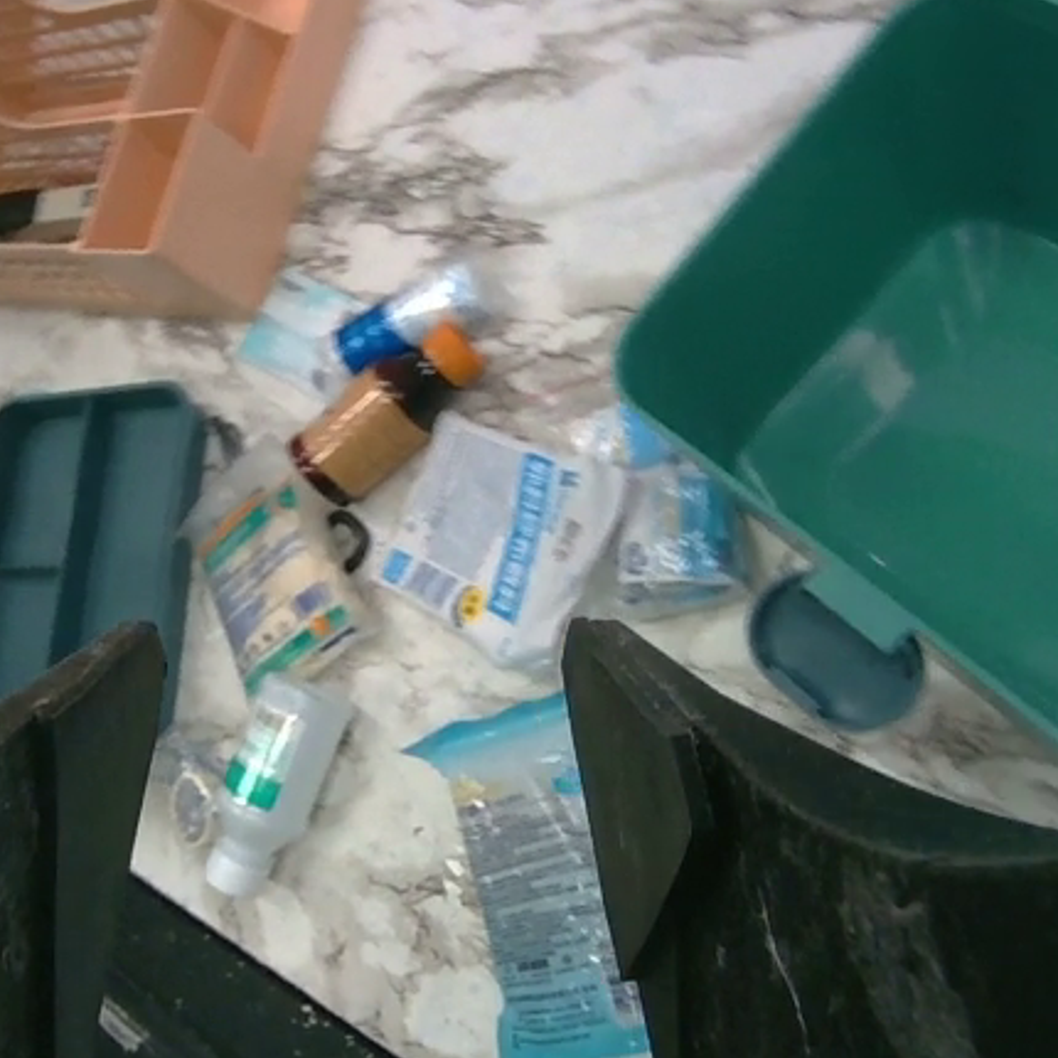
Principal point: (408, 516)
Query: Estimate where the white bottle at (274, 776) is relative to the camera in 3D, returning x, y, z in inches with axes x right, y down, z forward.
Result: [-2.4, 4.6, 17.1]
